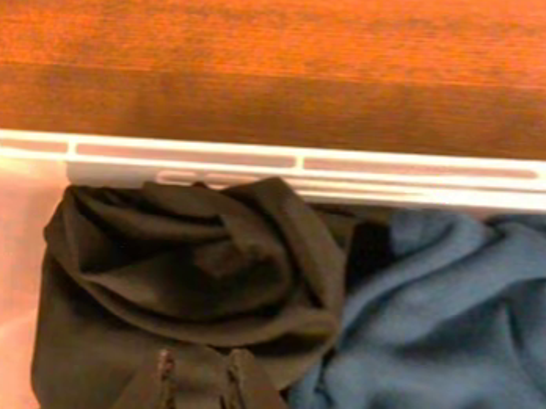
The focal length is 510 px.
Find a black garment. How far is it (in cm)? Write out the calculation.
Location: (195, 271)
Edge pixels: (38, 329), (338, 326)
Size in the image = √((338 − 38)² + (329 − 326)²) = 300 px
Actual size ≈ 13.2 cm
Depth = focal length × actual size ÷ size in the image = 510 × 13.2 ÷ 300 = 22.4 cm
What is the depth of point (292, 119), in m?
0.311
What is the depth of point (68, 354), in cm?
22.4
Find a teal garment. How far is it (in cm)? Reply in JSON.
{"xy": [457, 389], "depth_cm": 22.6}
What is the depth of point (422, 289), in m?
0.227
